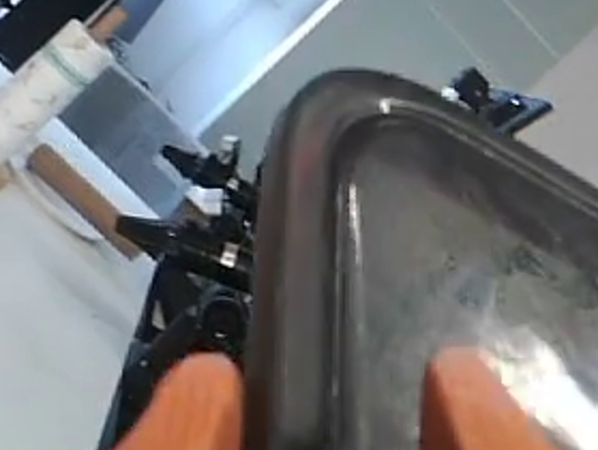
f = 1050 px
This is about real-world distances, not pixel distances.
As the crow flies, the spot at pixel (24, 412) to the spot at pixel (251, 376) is 1.04 meters.
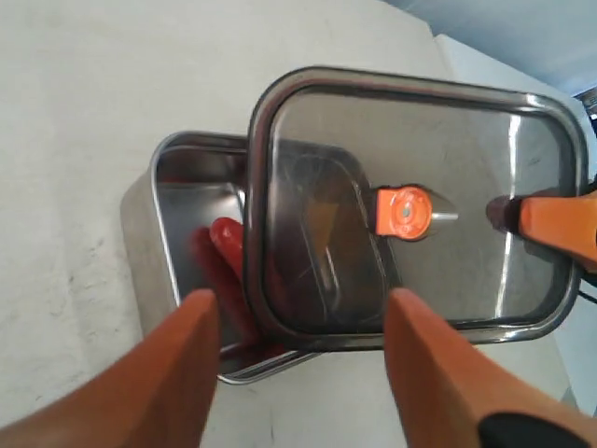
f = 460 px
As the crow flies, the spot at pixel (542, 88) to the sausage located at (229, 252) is 1.45 meters.
